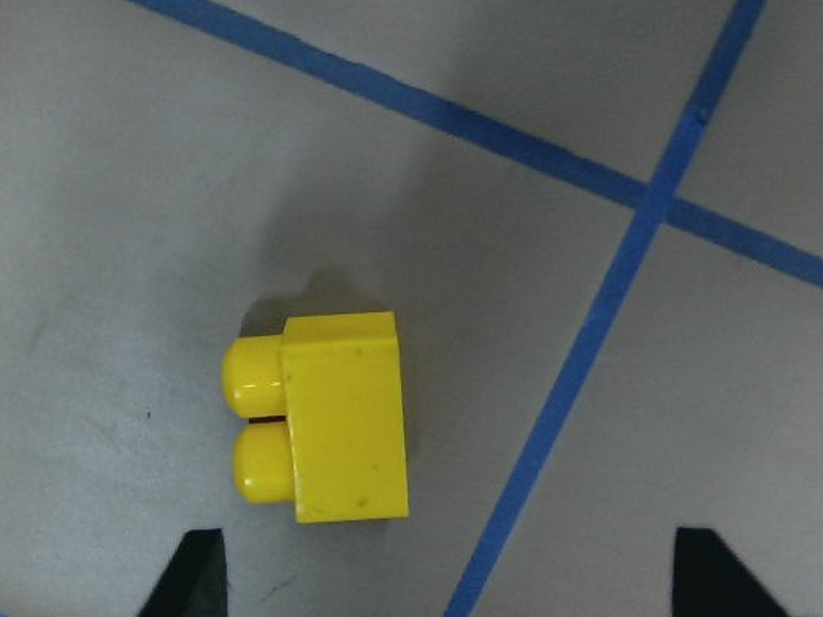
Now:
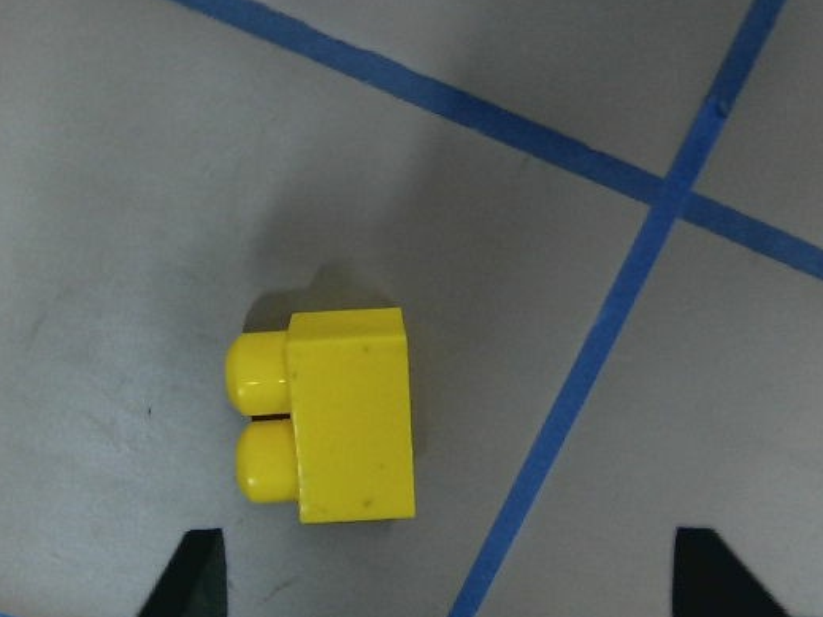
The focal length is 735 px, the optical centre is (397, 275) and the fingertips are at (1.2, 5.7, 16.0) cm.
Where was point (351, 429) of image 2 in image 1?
[345, 427]
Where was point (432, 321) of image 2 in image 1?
[423, 324]
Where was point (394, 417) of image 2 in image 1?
[384, 415]
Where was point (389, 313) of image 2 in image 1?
[381, 317]
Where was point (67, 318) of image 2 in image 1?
[68, 324]
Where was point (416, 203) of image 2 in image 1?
[406, 212]
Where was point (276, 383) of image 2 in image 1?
[272, 385]
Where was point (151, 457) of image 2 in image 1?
[150, 459]
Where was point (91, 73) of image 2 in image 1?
[89, 89]
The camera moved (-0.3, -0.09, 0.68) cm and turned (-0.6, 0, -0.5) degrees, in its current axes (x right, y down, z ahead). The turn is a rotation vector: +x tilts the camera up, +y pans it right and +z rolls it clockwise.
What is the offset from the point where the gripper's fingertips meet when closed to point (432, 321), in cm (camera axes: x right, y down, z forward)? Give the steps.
In image 1: (423, 324)
Lens distortion: small
Without the rotation = (423, 324) rotated by (0.6, 0, 0.5) degrees = (423, 316)
Disparity in x = 423 - 432 = -9 px, too small to triangulate
Estimated depth ≈ 25.6 cm
Right of the camera = (x - centre x) · depth / focal length = (432 - 397) · 25.6 / 735 = 1.2 cm
Down from the camera = (y - centre y) · depth / focal length = (321 - 275) · 25.6 / 735 = 1.6 cm
Offset = (right, down, depth) - fingertips = (1.2, 1.6, 25.6) - (1.2, 5.7, 16.0) = (0.0, -4.1, 9.6) cm
Between the fingers? no
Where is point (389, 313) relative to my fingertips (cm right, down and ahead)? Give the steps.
In image 1: (381, 317)
Lens distortion: small
Without the rotation = (381, 317) rotated by (0.6, 0, 0.5) degrees = (381, 309)
Disparity in x = 381 - 389 = -8 px, too small to triangulate
Estimated depth ≈ 24.6 cm
Right of the camera = (x - centre x) · depth / focal length = (389 - 397) · 24.6 / 735 = -0.3 cm
Down from the camera = (y - centre y) · depth / focal length = (313 - 275) · 24.6 / 735 = 1.3 cm
Offset = (right, down, depth) - fingertips = (-0.3, 1.3, 24.6) - (1.2, 5.7, 16.0) = (-1.5, -4.4, 8.6) cm
Between the fingers? no
